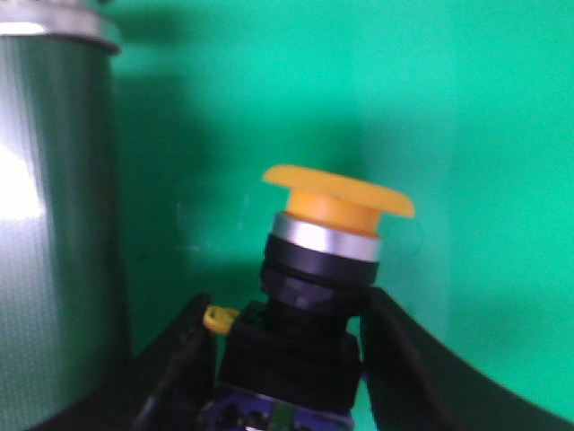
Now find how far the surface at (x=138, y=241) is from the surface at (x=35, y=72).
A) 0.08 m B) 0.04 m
A) 0.08 m
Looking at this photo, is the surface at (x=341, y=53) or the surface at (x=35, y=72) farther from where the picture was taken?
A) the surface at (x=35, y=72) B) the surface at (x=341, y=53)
B) the surface at (x=341, y=53)
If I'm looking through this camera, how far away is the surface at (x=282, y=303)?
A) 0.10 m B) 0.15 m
A) 0.10 m
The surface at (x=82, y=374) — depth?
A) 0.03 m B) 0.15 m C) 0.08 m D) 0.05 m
C) 0.08 m
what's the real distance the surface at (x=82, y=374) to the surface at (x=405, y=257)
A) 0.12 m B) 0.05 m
A) 0.12 m
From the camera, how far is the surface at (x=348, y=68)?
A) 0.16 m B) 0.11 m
A) 0.16 m
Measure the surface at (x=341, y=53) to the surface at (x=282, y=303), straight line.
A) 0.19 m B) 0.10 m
B) 0.10 m
